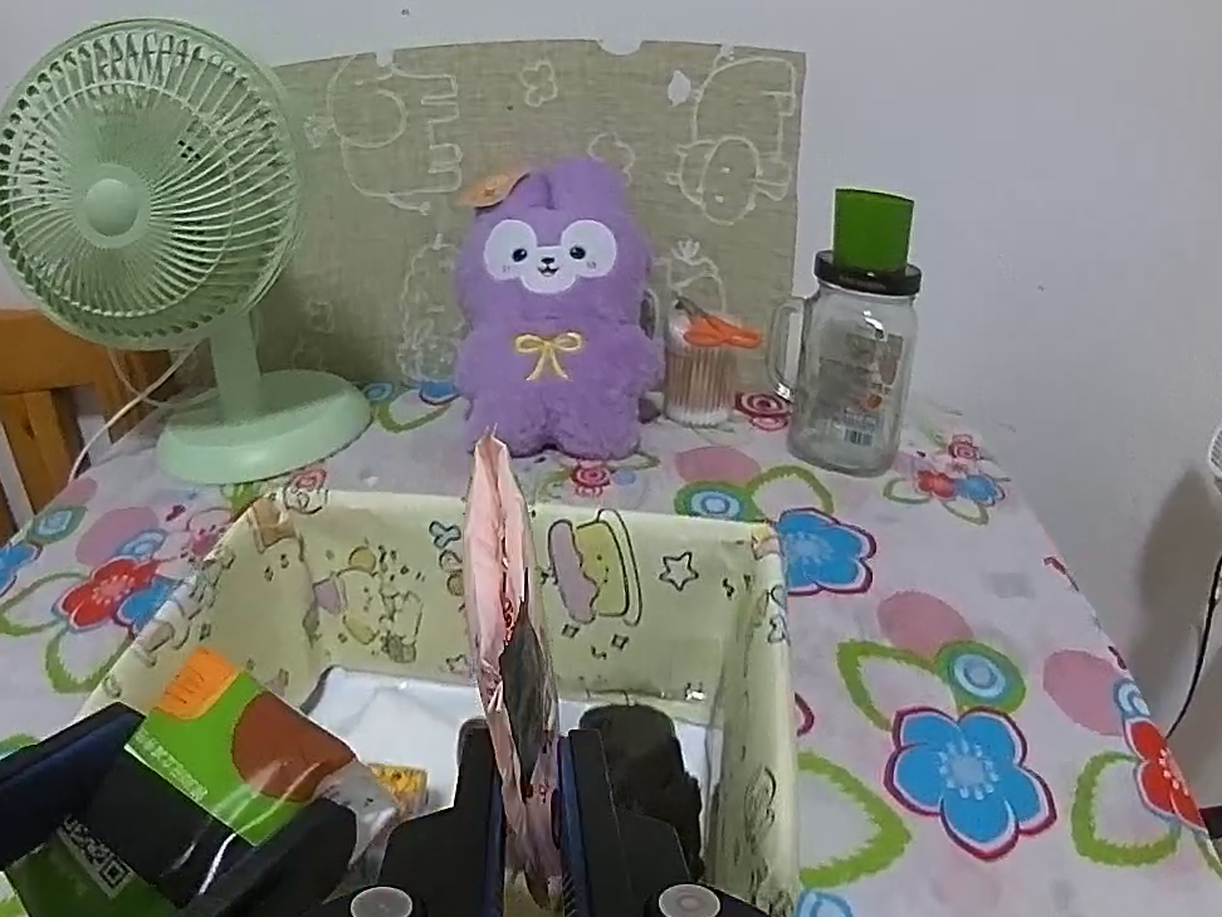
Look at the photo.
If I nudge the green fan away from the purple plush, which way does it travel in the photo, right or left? Left
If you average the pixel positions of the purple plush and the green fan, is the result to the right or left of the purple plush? Left
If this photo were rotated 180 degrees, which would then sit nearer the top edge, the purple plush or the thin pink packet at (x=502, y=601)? The thin pink packet
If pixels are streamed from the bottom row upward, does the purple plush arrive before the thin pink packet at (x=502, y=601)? No
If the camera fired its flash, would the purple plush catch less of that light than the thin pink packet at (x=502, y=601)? Yes
